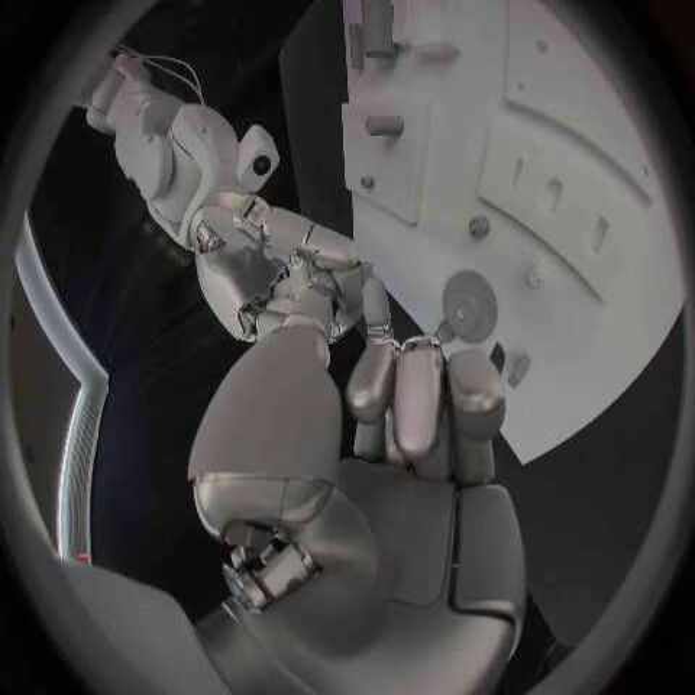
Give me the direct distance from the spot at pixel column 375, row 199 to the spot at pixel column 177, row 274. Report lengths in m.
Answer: 1.362
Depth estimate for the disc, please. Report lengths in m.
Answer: 0.162
